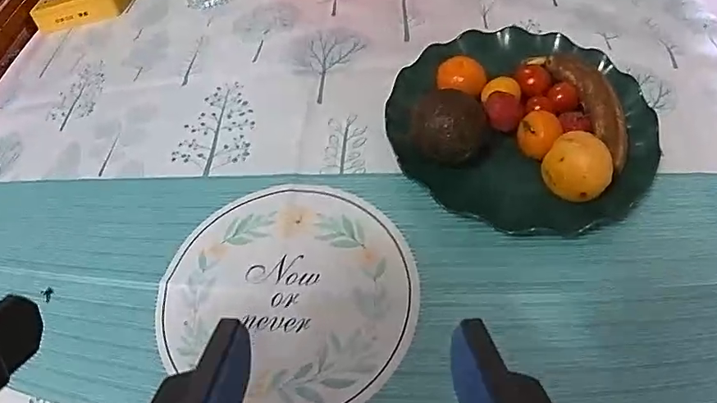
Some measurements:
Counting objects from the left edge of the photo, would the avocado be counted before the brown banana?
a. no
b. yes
b.
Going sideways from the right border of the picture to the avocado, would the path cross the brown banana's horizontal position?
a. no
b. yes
b.
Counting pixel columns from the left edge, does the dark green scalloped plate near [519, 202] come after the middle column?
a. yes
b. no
a.
